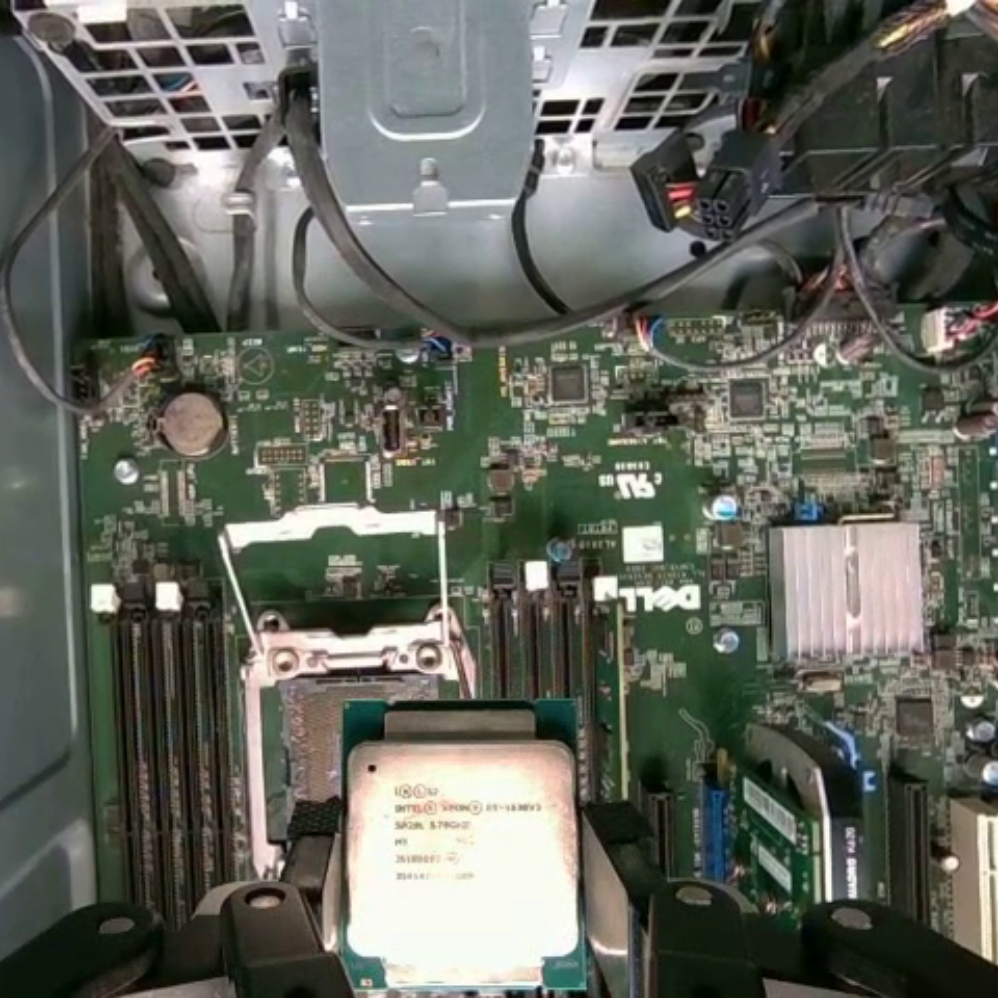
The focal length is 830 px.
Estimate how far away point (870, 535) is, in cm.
25.9
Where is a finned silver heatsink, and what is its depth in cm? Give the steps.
Location: (849, 583)
Edge pixels: (772, 594), (921, 586)
Span in the image = √((921 - 772)² + (594 - 586)²) = 149 px
Actual span ≈ 4.6 cm
Distance = focal length × actual span / span in the image = 830 × 4.6 / 149 = 25.6 cm
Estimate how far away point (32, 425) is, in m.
0.25
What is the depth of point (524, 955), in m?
0.15
